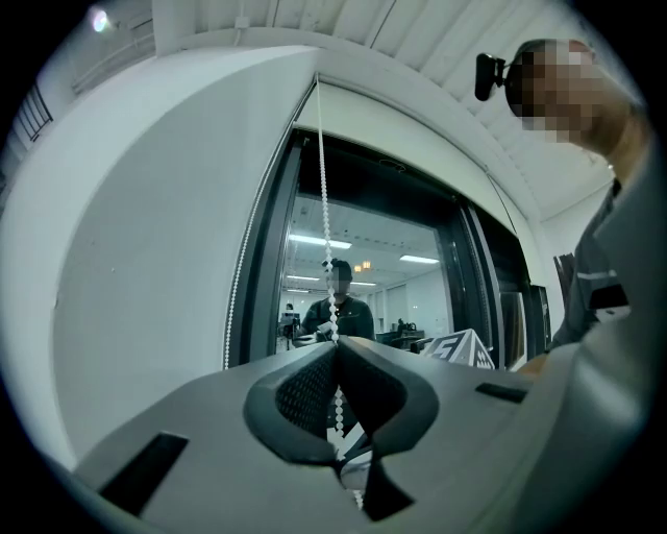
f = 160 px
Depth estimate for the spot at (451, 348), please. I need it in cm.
approximately 14 cm
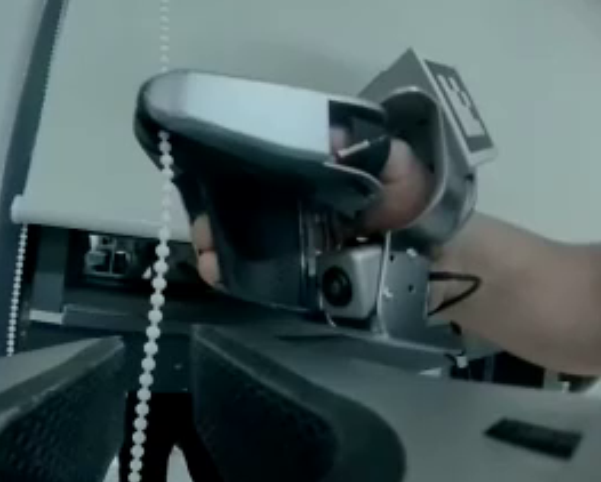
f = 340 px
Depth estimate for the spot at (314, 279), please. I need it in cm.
approximately 20 cm
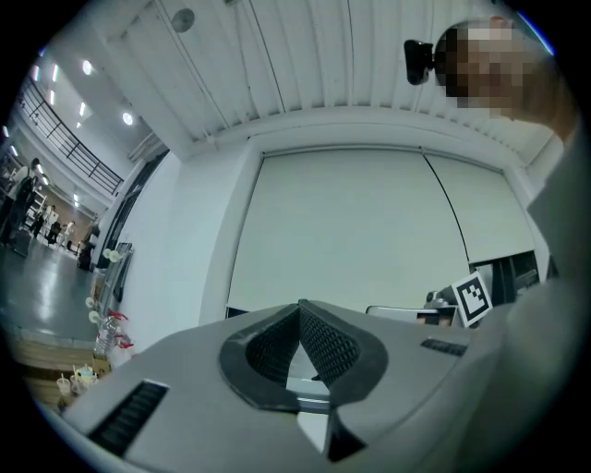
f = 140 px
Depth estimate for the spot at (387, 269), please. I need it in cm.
approximately 72 cm
